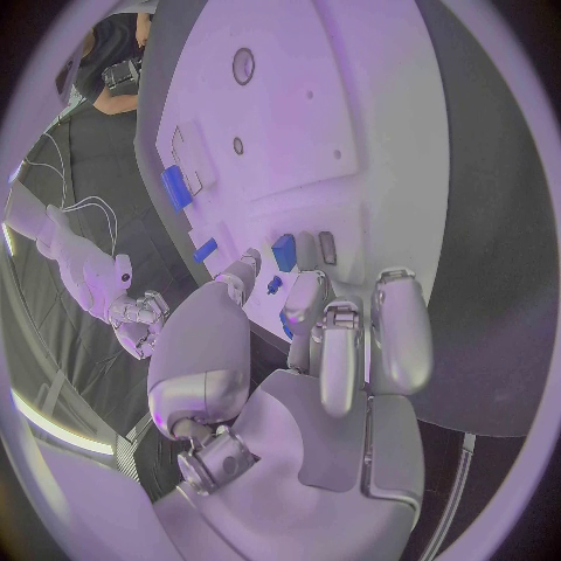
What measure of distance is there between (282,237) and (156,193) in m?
0.51

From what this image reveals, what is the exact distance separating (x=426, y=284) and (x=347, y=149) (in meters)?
0.09

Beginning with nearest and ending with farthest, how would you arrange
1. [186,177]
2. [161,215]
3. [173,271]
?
[186,177]
[161,215]
[173,271]

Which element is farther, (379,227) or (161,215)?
(161,215)

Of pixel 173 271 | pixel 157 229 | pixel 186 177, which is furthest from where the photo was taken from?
pixel 173 271

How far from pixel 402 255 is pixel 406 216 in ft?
0.07

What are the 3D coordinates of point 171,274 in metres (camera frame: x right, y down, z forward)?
(-0.791, -0.044, 0.957)

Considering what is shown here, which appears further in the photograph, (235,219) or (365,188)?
(235,219)

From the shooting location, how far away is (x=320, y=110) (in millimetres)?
65

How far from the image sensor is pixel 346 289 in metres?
0.13

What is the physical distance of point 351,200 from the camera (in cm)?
9.1

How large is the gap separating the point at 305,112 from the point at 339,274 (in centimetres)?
9.4

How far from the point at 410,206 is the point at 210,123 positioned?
175mm

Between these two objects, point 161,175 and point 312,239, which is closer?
point 312,239

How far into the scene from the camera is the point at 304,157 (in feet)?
0.28

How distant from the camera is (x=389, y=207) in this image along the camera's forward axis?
0.08 metres

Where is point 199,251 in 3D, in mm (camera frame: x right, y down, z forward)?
(-123, -35, 212)

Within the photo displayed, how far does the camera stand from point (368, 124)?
2.37 inches

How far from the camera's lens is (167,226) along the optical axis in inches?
18.85

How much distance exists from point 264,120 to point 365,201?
79 millimetres

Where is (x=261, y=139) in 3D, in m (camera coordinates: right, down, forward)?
(-0.016, -0.082, 0.096)

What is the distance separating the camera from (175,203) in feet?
0.69

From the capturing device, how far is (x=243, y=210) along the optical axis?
16.4 cm
